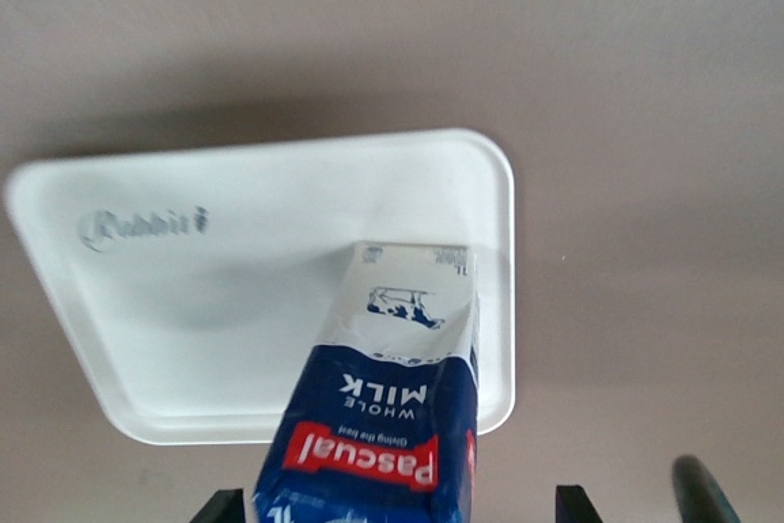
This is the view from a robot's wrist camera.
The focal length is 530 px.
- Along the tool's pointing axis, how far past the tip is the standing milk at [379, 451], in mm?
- Approx. 17 millimetres.
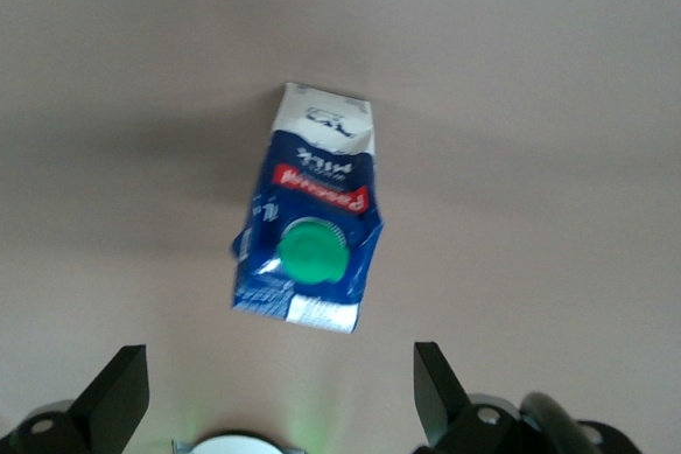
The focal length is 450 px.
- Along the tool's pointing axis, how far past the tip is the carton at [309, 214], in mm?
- Approx. 80 millimetres.
